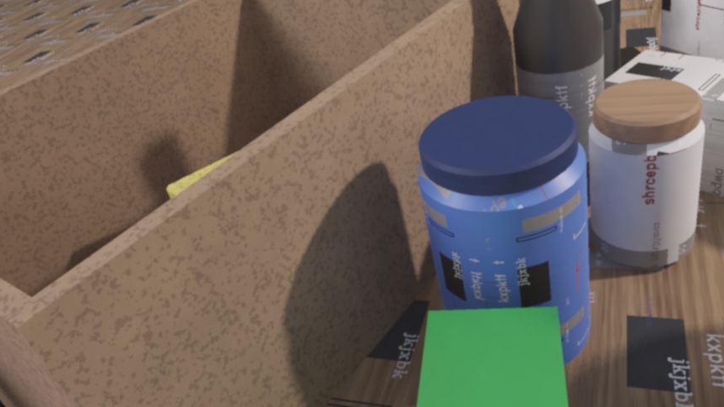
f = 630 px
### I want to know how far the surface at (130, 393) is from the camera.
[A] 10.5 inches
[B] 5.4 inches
A

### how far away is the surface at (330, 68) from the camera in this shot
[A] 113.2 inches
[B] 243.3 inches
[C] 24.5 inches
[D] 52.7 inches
C

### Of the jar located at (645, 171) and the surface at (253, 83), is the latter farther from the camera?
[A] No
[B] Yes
B

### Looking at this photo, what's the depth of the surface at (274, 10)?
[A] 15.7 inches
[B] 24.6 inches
B

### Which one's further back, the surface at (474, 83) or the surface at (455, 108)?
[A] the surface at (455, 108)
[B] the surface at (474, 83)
B

